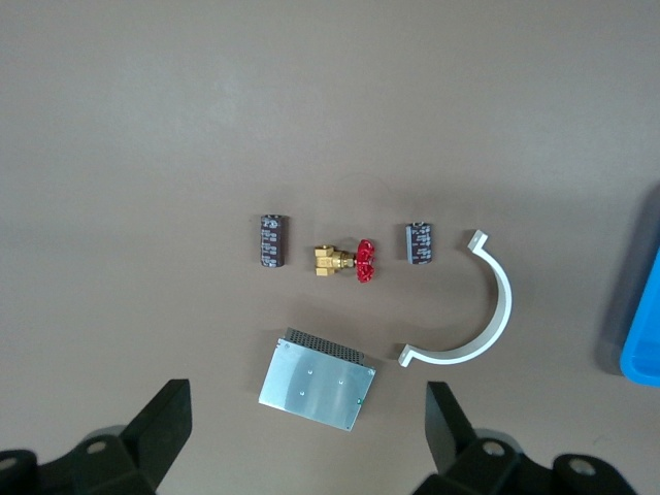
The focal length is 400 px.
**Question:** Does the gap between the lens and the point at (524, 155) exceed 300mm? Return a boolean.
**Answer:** True

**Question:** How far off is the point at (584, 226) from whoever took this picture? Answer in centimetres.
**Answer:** 49.2

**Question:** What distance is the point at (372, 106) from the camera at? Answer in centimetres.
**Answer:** 46.8

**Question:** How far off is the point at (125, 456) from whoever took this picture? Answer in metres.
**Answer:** 0.101

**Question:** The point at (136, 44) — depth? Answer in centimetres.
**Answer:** 46.0

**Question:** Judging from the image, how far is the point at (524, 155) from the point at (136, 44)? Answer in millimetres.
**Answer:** 474

